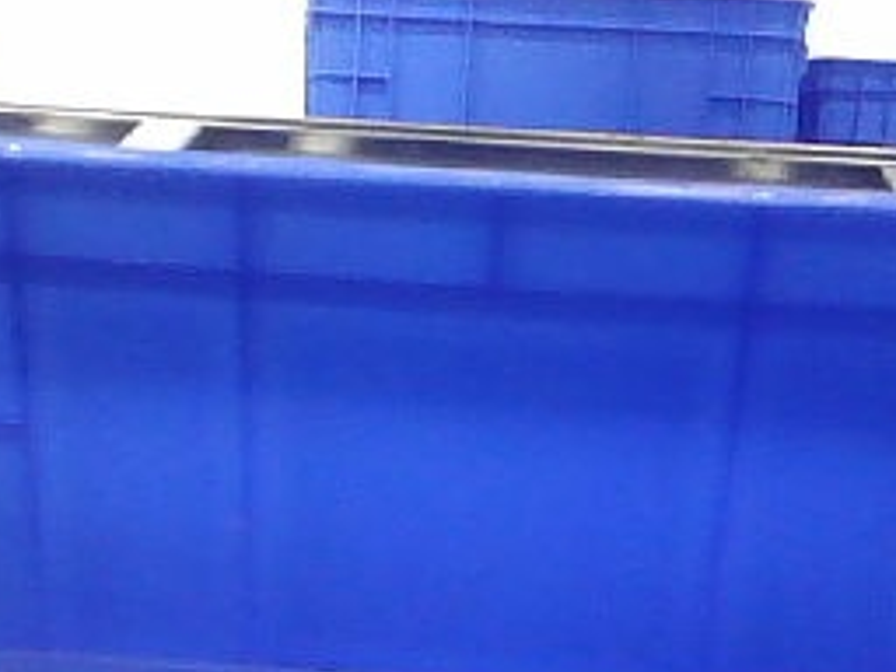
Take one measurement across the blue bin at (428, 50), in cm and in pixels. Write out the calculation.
Actual size ≈ 41.5 cm
Opposite edges: (309, 45), (799, 71)
Size in the image = sqrt((799 - 309)^2 + (71 - 45)^2) = 491 px
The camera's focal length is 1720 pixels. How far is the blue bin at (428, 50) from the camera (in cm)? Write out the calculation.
Depth = focal length * actual size / size in the image = 1720 * 41.5 / 491 = 145.4 cm
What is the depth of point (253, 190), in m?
0.465
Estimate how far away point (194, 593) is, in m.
0.521
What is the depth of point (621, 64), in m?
1.459
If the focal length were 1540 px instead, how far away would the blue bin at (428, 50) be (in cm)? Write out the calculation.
Depth = focal length * actual size / size in the image = 1540 * 41.5 / 491 = 130.2 cm
